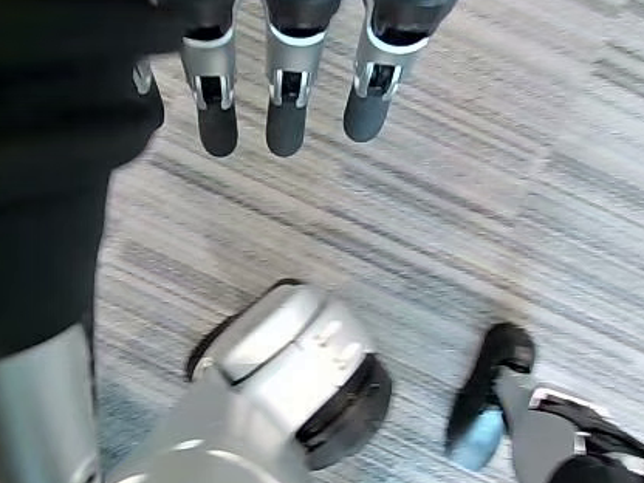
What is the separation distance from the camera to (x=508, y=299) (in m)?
0.653

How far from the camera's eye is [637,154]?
68.6 cm

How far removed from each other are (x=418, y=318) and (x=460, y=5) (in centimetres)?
41.2

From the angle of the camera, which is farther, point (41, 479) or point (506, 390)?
point (506, 390)

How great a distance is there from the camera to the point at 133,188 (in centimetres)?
57.2

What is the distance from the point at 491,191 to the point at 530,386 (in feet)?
0.855

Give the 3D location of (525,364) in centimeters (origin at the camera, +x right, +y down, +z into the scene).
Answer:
(25.0, 15.5, 61.8)

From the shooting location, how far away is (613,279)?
0.676 m

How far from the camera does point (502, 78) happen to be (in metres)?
0.662

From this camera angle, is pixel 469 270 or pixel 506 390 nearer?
pixel 506 390

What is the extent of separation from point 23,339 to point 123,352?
569 millimetres

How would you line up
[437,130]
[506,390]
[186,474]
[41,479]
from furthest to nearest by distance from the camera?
[437,130] > [506,390] > [186,474] > [41,479]

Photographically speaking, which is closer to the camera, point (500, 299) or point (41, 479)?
point (41, 479)

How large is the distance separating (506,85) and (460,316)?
1.011 ft

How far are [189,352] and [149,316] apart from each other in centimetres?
7.0

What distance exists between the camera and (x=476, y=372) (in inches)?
24.62

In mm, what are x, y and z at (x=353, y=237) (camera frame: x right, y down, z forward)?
(40, -4, 622)

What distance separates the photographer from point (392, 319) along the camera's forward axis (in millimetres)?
628

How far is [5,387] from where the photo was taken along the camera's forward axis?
0.061 metres

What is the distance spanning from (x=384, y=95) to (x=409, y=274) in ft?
1.593

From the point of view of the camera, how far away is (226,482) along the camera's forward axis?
0.198m

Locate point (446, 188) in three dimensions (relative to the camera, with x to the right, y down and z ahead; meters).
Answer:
(0.159, -0.069, 0.644)

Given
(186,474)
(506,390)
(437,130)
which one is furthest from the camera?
(437,130)
